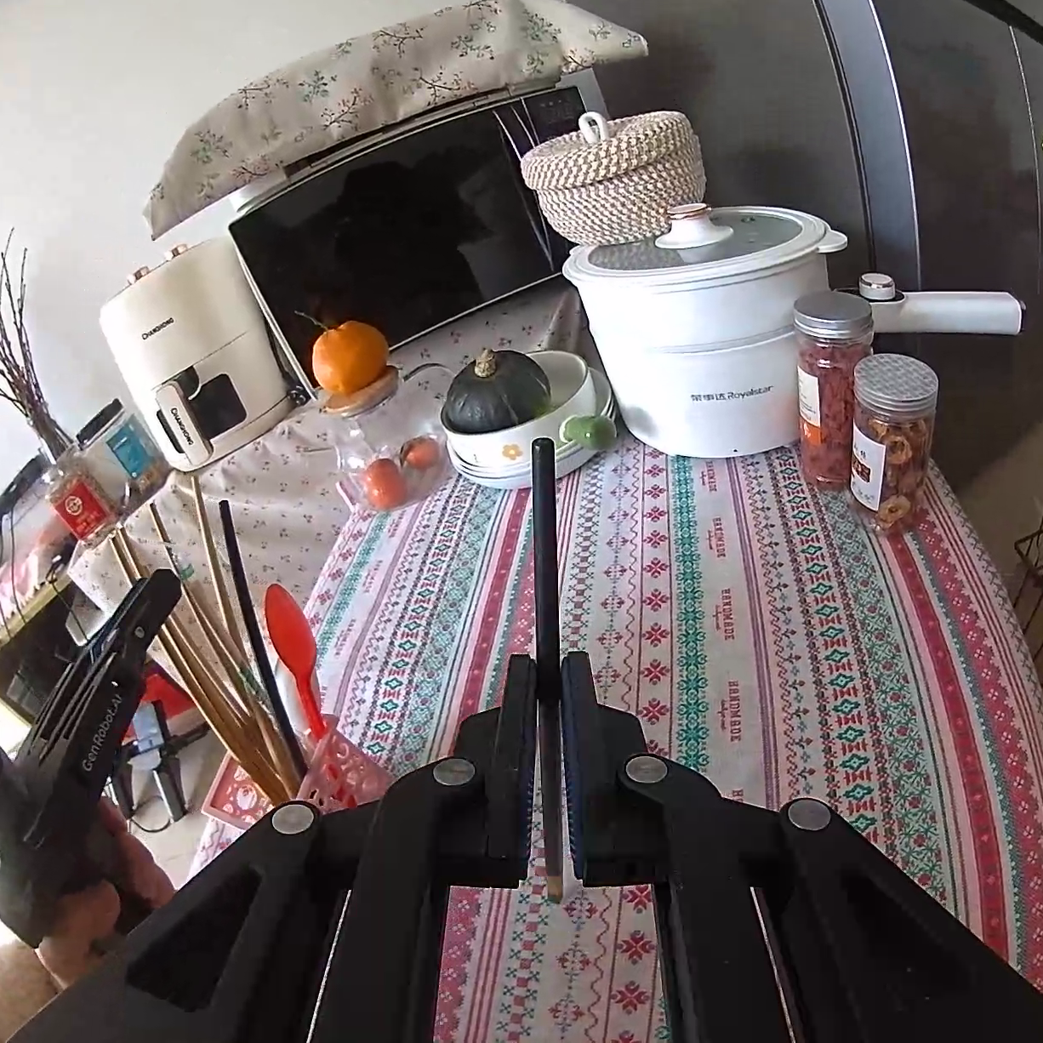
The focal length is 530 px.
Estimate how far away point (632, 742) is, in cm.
8.3
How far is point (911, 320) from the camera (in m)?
0.352
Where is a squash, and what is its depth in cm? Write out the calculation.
Position in the image: (498, 391)
Edge pixels: (447, 391), (549, 391)
Span in pixels = 549 − 447 = 102 px
Real span ≈ 9.5 cm
Distance = focal length × real span ÷ span in pixels = 530 × 9.5 ÷ 102 = 49.4 cm
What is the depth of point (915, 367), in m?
0.266
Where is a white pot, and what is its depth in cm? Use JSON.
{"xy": [692, 311], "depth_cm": 33.3}
